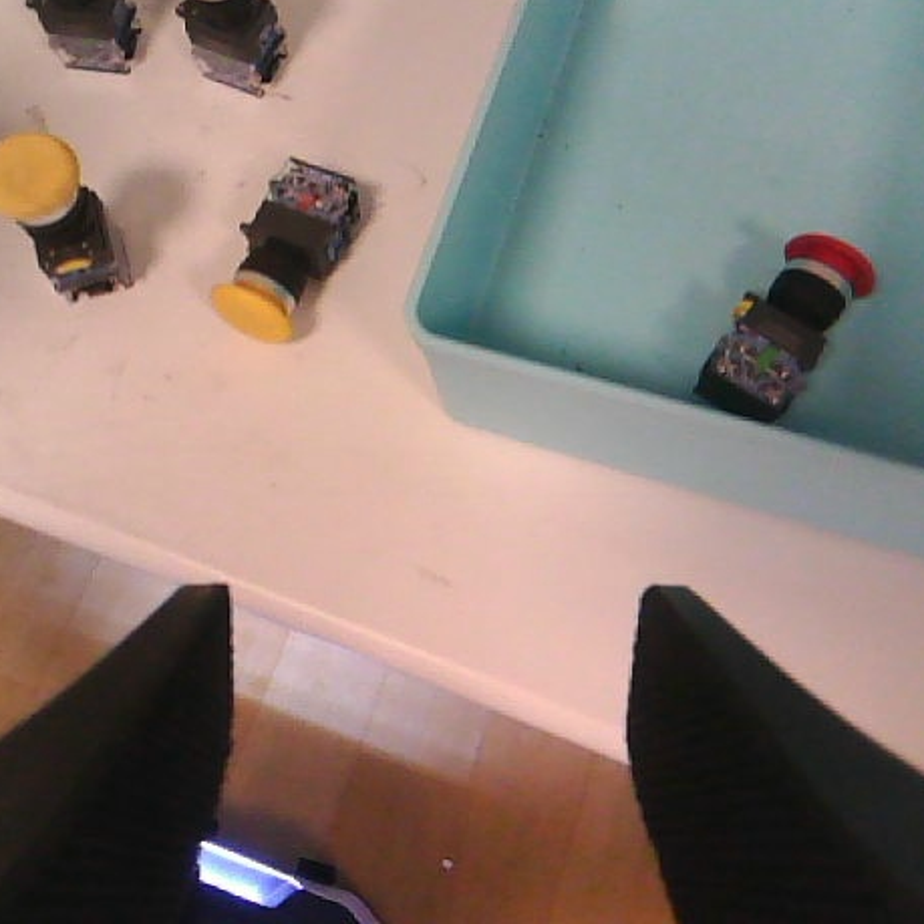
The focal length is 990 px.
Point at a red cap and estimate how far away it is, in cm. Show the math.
Position in the image: (824, 248)
Edges: (791, 238), (875, 282)
Apparent size = sqrt((875 - 791)^2 + (282 - 238)^2) = 95 px
Real size ≈ 3.7 cm
Depth = focal length * real size / apparent size = 990 * 3.7 / 95 = 38.6 cm
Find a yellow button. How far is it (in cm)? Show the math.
Position in the image: (27, 174)
Edges: (29, 133), (29, 220)
Apparent size = 220 - 133 = 87 px
Real size ≈ 3.5 cm
Depth = focal length * real size / apparent size = 990 * 3.5 / 87 = 39.8 cm
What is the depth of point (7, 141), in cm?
38.7
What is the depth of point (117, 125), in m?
0.47
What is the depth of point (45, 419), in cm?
42.3
